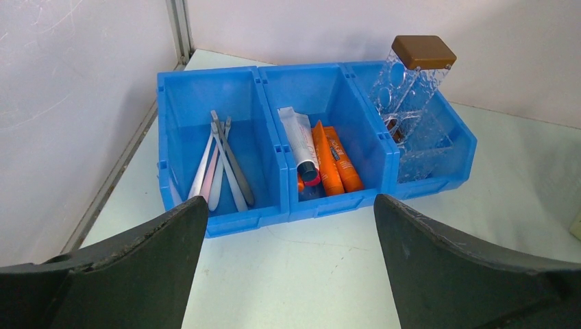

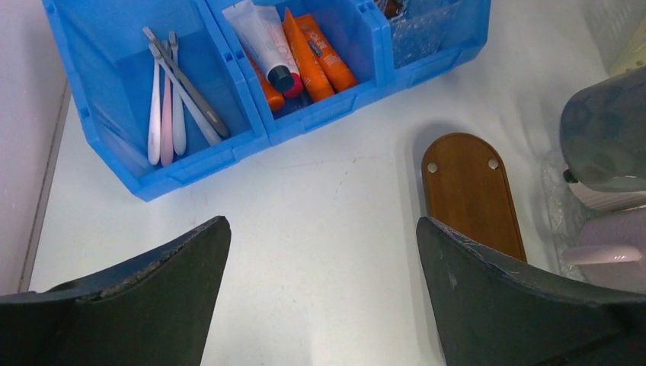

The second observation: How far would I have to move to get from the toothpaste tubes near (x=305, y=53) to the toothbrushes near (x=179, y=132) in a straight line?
That's roughly 18.9 cm.
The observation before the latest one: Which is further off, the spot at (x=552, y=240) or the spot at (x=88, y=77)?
The spot at (x=552, y=240), it's more distant.
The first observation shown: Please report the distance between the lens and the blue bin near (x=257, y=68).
Close to 47.5 cm.
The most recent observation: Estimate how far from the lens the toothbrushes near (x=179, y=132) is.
It's roughly 40.8 cm from the lens.
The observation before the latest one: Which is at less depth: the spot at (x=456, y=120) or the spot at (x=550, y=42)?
The spot at (x=456, y=120) is nearer.
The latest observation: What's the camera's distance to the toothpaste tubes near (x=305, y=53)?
Close to 42.4 cm.
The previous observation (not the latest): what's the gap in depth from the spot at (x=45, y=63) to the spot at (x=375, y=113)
It's 11.4 cm deeper.
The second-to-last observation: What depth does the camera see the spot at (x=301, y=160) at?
Roughly 44.8 cm.
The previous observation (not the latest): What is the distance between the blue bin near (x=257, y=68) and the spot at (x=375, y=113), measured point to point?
Around 20.0 cm.
